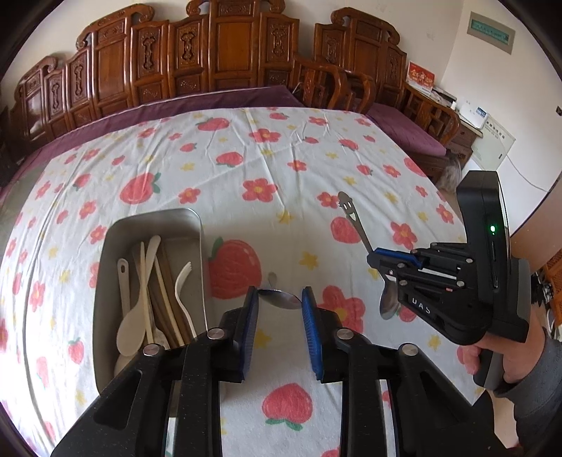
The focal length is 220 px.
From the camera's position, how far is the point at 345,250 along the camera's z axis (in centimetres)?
28.2

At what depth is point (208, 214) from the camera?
0.954ft

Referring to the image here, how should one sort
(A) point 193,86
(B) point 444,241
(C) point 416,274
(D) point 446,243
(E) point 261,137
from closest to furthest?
(C) point 416,274 → (D) point 446,243 → (B) point 444,241 → (E) point 261,137 → (A) point 193,86

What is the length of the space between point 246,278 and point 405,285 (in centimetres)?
16.8

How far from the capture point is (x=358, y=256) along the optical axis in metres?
0.278

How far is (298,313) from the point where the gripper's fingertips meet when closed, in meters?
0.108

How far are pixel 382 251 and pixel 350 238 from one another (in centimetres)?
8.1

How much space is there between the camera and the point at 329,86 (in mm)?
699

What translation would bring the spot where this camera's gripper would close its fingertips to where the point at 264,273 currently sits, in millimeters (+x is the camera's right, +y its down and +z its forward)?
(-18, 5, 119)

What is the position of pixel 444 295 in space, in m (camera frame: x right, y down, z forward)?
(0.125, 0.043, 0.126)

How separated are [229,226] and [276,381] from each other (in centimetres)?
19.9

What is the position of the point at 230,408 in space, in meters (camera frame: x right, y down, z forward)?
(-0.049, 0.164, 0.159)

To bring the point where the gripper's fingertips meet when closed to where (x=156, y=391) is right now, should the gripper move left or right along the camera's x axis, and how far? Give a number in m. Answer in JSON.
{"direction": "left", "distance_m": 0.042}

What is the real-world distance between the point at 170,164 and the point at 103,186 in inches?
5.82

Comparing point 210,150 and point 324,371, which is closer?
point 324,371

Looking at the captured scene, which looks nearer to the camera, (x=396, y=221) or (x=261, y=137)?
(x=396, y=221)

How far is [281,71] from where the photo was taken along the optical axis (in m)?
0.927

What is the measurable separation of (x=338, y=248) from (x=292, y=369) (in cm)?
16.4

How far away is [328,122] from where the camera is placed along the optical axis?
521 mm

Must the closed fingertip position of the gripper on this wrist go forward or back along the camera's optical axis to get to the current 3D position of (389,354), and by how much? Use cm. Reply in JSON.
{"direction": "back", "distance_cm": 6.1}

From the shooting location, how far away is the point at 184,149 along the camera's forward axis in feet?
1.244

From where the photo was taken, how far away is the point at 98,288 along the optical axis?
15.6 cm

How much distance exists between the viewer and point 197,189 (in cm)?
31.6

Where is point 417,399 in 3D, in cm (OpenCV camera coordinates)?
(4.2, 4.9, 4.2)

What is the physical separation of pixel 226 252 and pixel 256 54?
1146 millimetres

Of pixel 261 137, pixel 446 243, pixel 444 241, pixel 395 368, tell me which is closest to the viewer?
pixel 395 368

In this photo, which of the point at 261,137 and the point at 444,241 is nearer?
the point at 444,241
